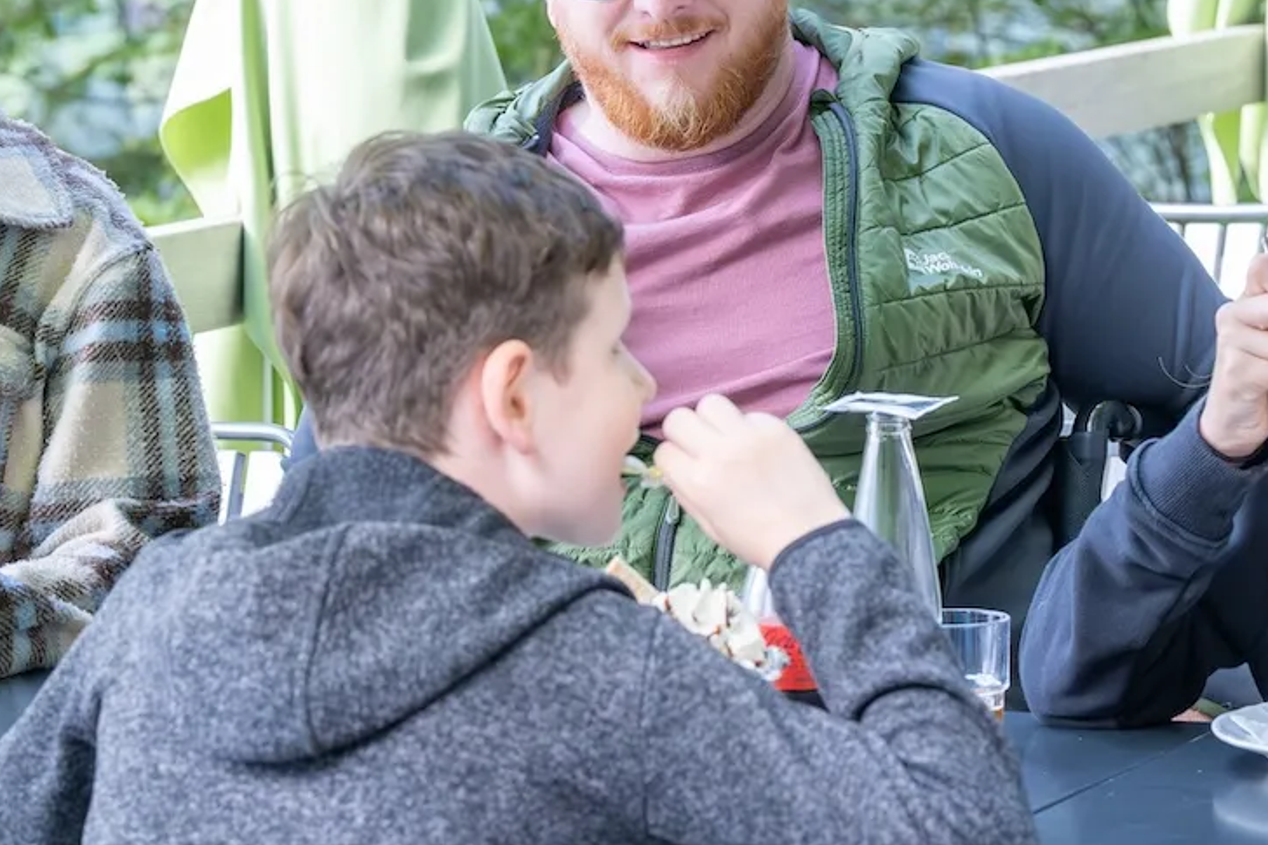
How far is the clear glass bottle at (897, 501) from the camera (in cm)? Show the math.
Edge pixels: (946, 396), (934, 610)
Real size ≈ 13.1 cm
Size in the image = √((946 − 934)² + (610 − 396)²) = 214 px
Focal length ≈ 3460 px
Depth = focal length × real size ÷ size in the image = 3460 × 13.1 ÷ 214 = 211.8 cm
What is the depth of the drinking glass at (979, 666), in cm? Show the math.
Edge pixels: (998, 609), (999, 718)
Real size ≈ 6.6 cm
Size in the image = √((999 − 998)² + (718 − 609)²) = 109 px
Depth = focal length × real size ÷ size in the image = 3460 × 6.6 ÷ 109 = 209.5 cm
